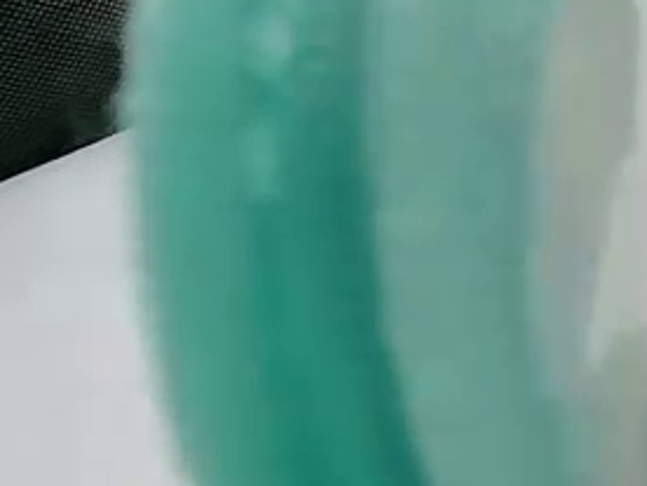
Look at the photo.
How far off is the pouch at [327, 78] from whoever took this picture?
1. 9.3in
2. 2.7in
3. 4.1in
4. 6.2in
3
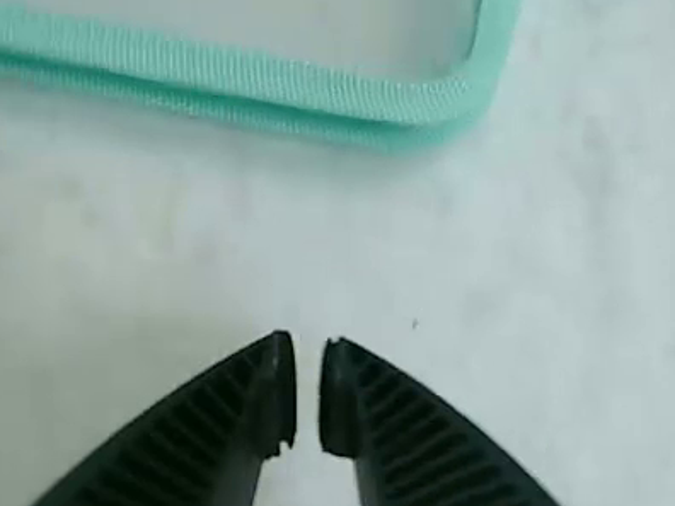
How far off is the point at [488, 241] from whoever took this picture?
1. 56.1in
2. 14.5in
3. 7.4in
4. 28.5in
3
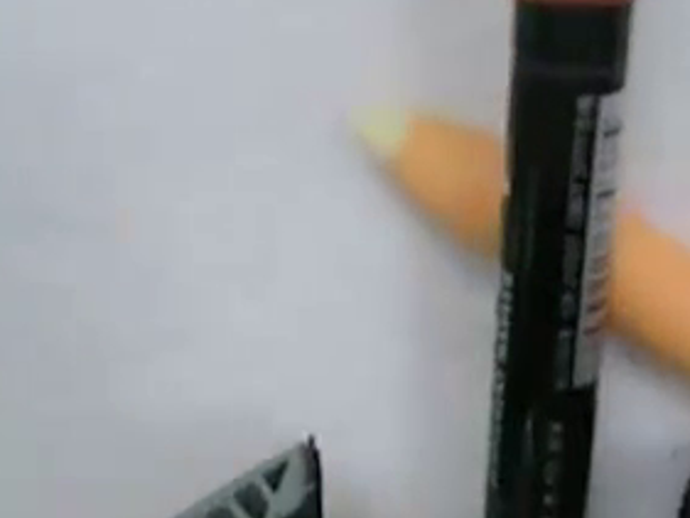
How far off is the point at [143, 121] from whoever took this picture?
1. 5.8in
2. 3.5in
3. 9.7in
1
